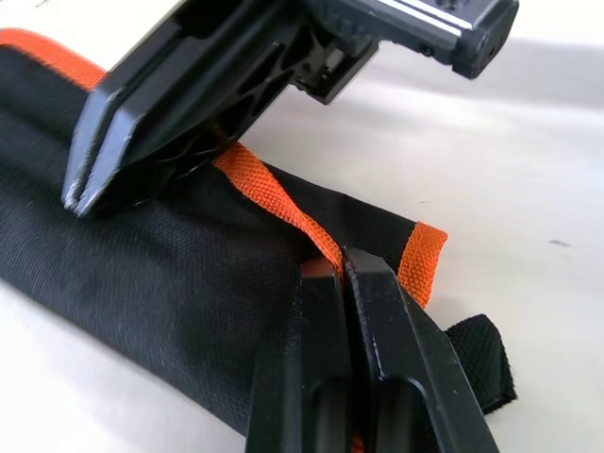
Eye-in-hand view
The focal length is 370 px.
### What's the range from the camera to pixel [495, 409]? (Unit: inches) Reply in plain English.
Measured from the camera, pixel [495, 409] is 3 inches away.

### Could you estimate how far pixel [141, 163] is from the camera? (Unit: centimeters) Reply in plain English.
The camera is separated from pixel [141, 163] by 9 centimeters.

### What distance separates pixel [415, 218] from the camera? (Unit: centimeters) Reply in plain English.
Relative to the camera, pixel [415, 218] sits at a depth of 12 centimeters.

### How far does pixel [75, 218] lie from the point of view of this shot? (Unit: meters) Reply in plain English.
Pixel [75, 218] lies at roughly 0.10 meters from the camera.

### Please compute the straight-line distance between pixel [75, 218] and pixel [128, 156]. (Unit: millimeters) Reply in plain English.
Measured in 3D, the distance from pixel [75, 218] to pixel [128, 156] is 30 millimeters.

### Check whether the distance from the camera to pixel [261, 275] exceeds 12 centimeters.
Nope.

